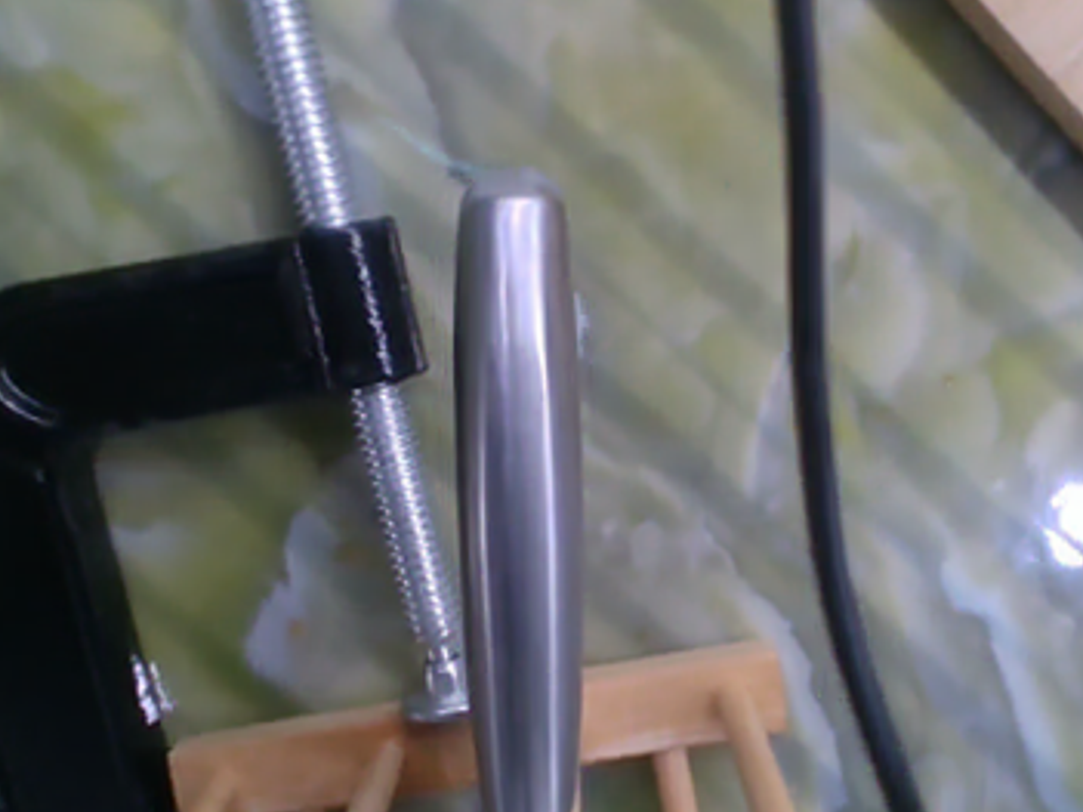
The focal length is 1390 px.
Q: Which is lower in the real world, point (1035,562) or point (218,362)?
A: point (1035,562)
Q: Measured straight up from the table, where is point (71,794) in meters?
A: 0.016
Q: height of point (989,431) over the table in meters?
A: 0.000
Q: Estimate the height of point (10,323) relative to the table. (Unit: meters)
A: 0.017
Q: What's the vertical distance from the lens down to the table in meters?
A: 0.344
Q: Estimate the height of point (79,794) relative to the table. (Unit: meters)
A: 0.016
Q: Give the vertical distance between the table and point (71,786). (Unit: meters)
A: 0.016
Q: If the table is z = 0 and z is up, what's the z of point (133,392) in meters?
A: 0.019
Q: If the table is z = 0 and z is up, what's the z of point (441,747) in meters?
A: 0.017
